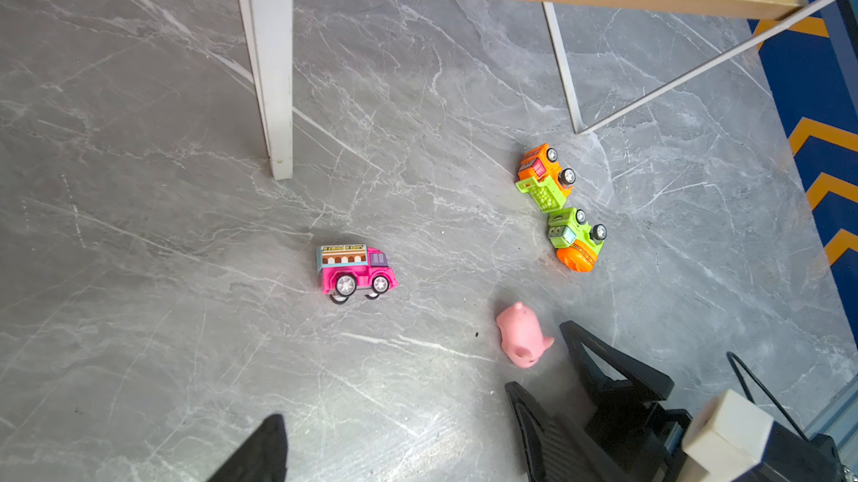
The real-world width of the pink pig at x=525, y=344 is close to 0.033 metres.
From where the picture was taken, the pink car at x=354, y=267 is about 0.220 metres away.
The pink pig at x=525, y=344 is at a depth of 0.258 metres.
